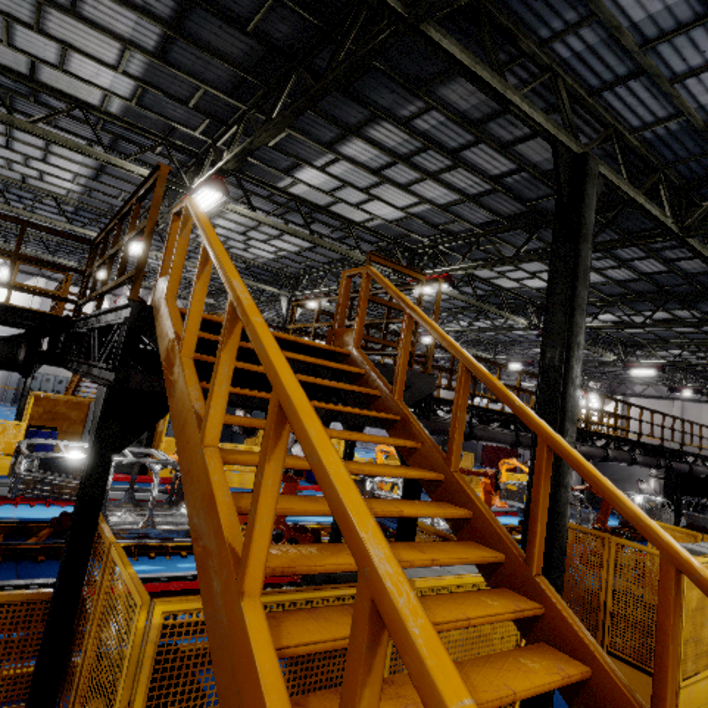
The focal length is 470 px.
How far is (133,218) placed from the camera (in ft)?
16.2

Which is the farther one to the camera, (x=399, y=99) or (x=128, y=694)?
(x=399, y=99)

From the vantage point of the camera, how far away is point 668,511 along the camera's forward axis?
2384 cm

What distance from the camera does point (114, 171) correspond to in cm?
1318

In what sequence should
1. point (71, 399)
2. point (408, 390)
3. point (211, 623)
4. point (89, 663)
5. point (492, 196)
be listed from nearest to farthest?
point (211, 623), point (89, 663), point (408, 390), point (492, 196), point (71, 399)

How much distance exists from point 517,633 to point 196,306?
4671mm

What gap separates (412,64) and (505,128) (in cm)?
240

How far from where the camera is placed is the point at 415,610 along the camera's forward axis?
1.37 m

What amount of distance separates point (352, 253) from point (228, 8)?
8169 mm

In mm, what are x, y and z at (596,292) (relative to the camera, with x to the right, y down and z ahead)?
(8671, -2313, 17696)

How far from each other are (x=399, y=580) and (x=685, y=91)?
357 inches

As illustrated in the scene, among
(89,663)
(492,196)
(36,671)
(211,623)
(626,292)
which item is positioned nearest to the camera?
(211,623)

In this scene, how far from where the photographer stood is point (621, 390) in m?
39.8

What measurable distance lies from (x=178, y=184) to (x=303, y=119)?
3.72 m

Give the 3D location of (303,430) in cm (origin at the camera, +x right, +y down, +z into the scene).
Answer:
(-20, 29, 186)

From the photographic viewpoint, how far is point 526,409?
11.6ft

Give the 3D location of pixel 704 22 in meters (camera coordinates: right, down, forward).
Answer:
(4.41, -4.22, 6.09)

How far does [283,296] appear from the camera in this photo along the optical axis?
21.5 m

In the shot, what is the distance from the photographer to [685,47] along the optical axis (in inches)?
260

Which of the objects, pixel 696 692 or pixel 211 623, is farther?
pixel 696 692

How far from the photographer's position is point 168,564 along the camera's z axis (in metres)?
9.16

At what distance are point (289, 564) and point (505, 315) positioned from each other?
1800cm
